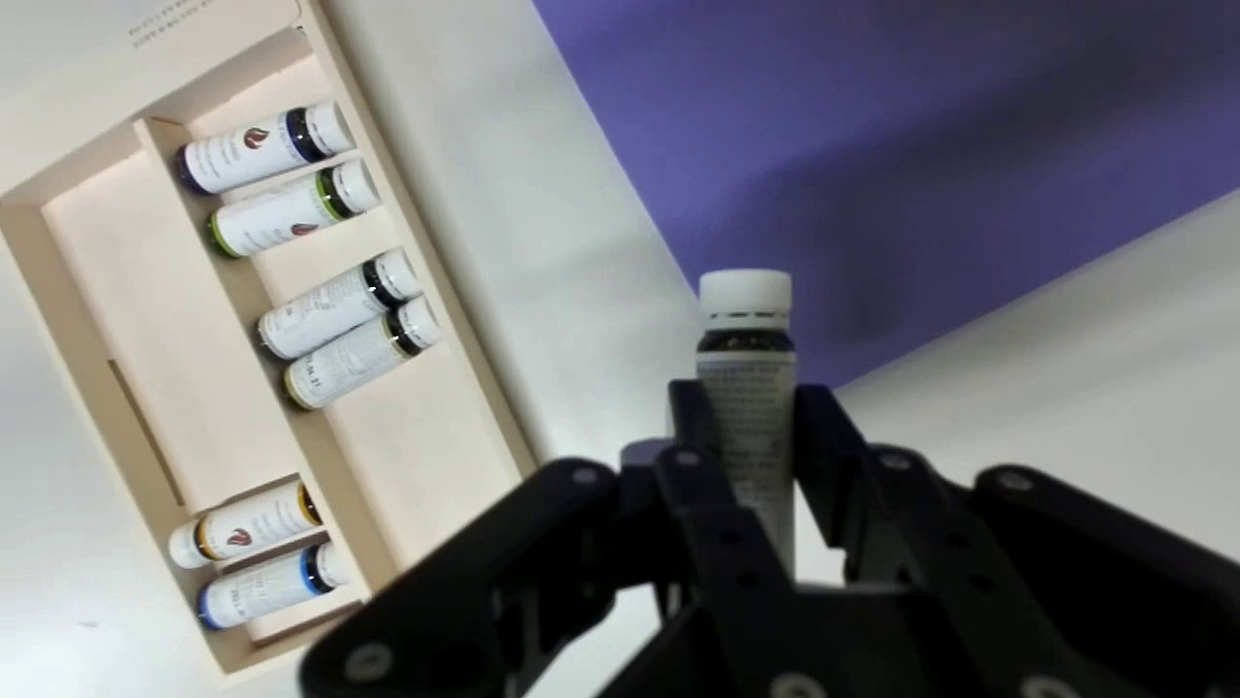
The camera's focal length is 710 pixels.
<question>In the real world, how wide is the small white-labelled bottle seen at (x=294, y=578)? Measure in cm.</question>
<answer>2.3 centimeters</answer>
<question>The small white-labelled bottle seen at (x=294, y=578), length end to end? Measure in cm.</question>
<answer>7.6 centimeters</answer>
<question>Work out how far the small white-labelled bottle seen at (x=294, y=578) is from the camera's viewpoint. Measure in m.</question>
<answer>0.328 meters</answer>
